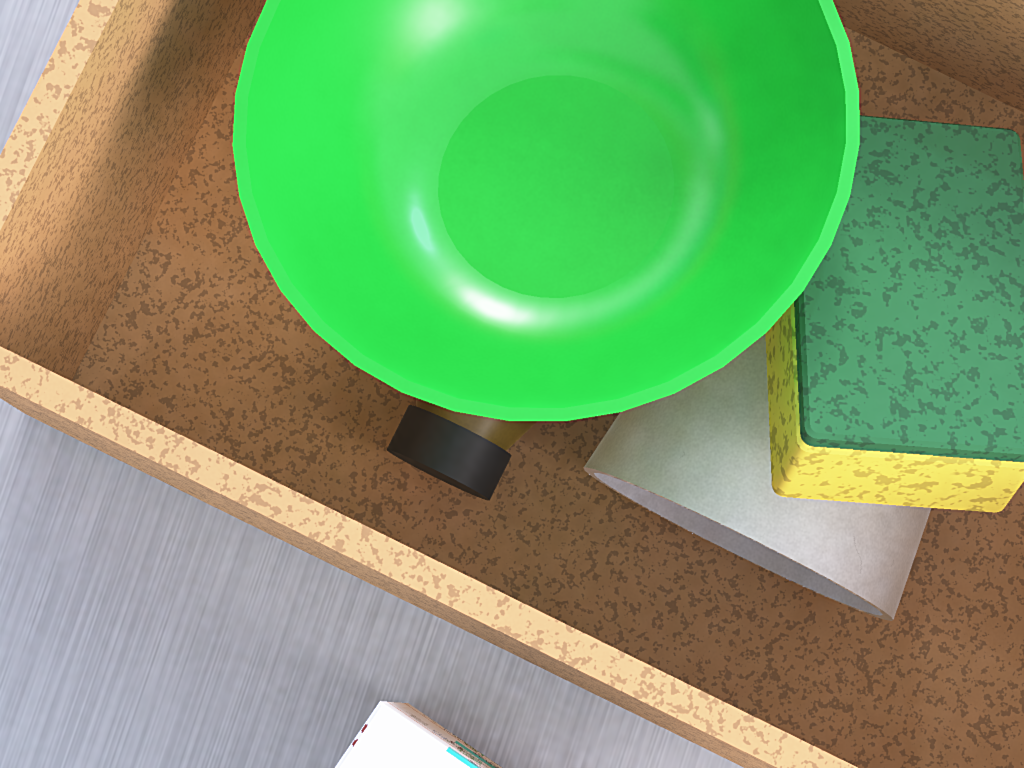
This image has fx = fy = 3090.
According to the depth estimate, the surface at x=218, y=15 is 79 cm from the camera.
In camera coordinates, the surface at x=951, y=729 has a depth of 82 cm.
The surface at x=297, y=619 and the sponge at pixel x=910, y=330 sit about 21 cm from each other.
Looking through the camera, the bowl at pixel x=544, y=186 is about 74 cm away.
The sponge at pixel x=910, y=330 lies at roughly 70 cm from the camera.
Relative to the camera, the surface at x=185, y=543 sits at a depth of 83 cm.
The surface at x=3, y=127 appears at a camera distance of 84 cm.
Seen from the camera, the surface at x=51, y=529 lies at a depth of 83 cm.
